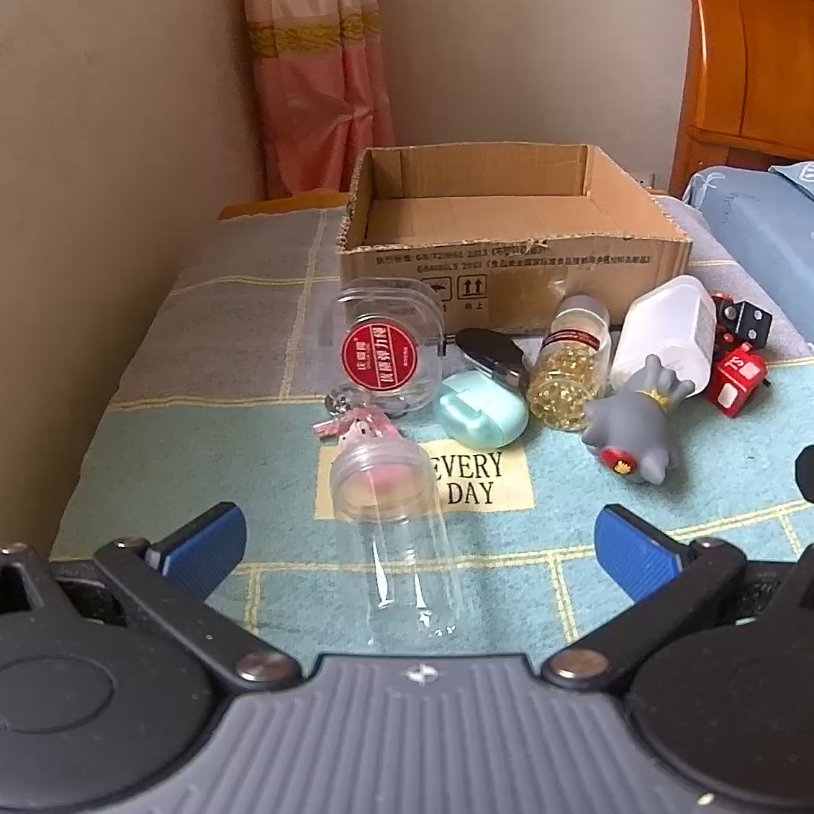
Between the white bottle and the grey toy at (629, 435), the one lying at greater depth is the white bottle.
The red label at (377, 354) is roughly 0.044 m across.
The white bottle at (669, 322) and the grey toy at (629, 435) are 0.089 m apart.
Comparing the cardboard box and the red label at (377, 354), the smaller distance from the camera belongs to the red label.
